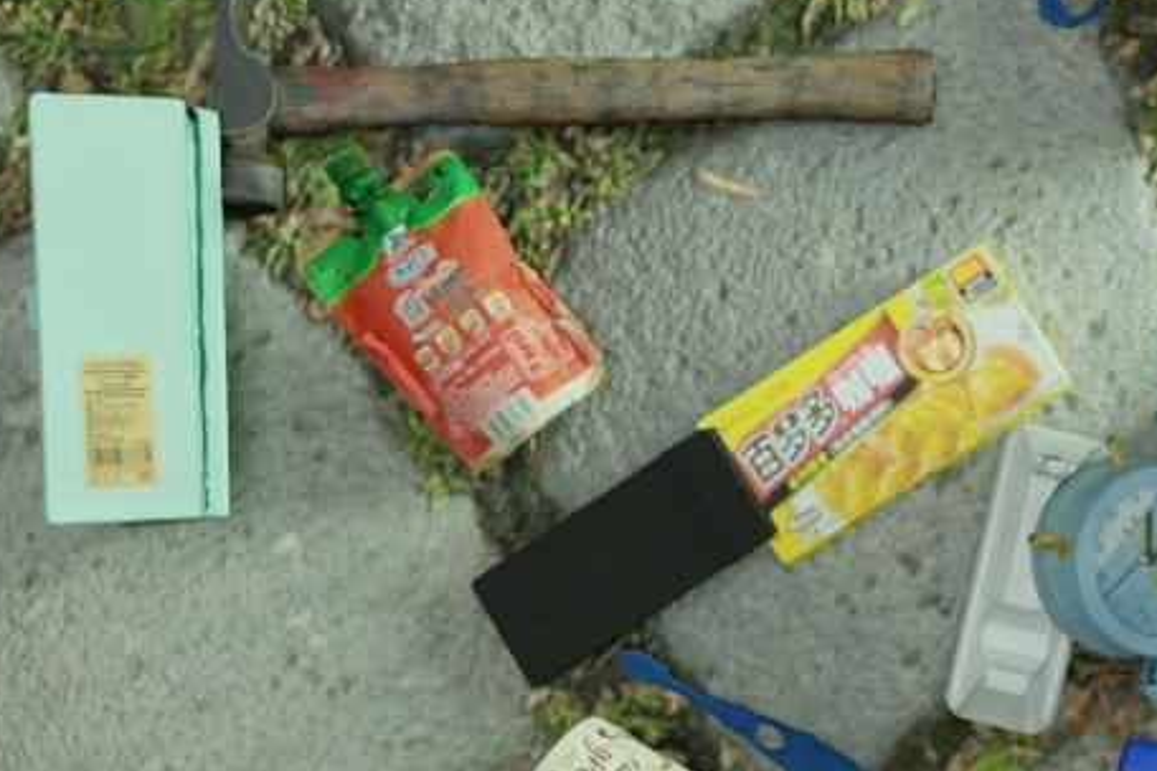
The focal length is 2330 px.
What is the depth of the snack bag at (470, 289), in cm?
102.9
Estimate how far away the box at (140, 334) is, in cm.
101.3
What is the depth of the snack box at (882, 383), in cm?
103.5
